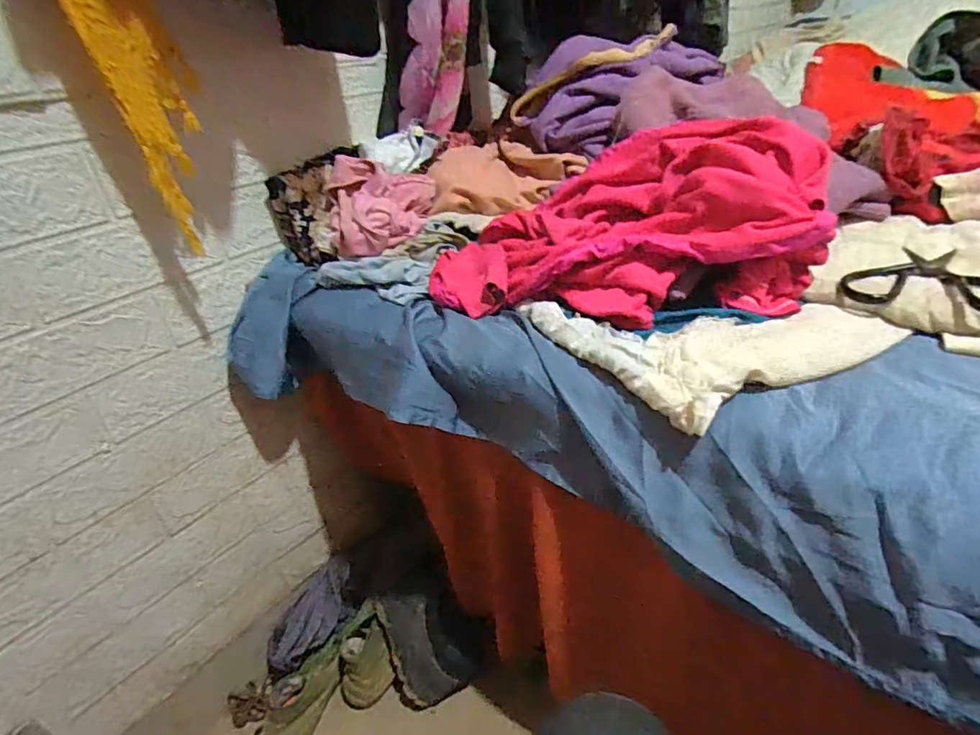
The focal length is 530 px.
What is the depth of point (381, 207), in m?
0.626
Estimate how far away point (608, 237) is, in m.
0.456
